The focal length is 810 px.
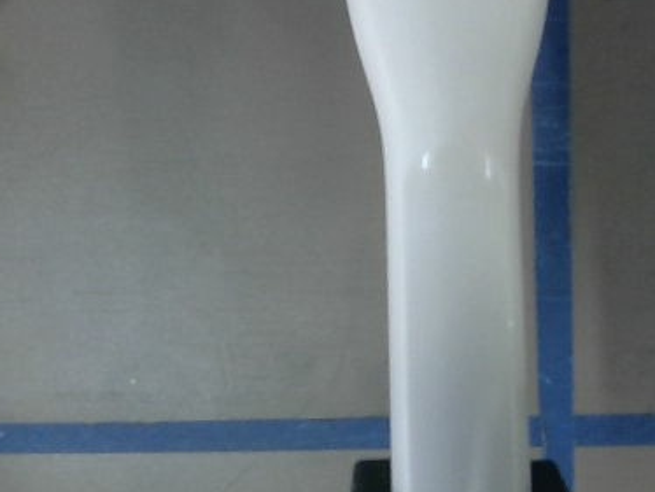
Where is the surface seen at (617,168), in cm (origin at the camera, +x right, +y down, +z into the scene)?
(7.7, -2.0, 21.0)

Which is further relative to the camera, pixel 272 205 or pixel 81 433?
pixel 81 433

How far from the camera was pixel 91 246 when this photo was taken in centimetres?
23.6

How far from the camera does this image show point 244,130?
8.73 inches

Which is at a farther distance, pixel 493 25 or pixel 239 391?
pixel 239 391

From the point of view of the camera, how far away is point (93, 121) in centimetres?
22.7

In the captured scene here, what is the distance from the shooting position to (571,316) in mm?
221

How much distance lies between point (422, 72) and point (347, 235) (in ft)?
0.377

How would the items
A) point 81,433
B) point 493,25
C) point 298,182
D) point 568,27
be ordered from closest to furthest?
point 493,25, point 568,27, point 298,182, point 81,433

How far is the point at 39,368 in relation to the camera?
24.8cm

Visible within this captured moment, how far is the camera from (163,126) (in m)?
0.225

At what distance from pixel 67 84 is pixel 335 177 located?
0.077 metres

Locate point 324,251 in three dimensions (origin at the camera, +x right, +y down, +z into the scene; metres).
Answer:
(-0.001, 0.001, 0.227)

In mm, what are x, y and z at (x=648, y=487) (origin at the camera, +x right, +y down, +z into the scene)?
(93, 70, 231)

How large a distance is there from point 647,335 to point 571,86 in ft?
0.238

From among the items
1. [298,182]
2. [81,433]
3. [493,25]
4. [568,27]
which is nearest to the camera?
[493,25]

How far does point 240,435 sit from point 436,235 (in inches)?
5.89

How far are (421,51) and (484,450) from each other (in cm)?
5.7

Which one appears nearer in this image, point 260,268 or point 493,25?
point 493,25

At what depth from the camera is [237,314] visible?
235 mm

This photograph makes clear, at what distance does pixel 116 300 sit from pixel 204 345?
2.8 cm

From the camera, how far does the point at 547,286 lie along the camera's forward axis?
22.0cm

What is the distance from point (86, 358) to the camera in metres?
0.245
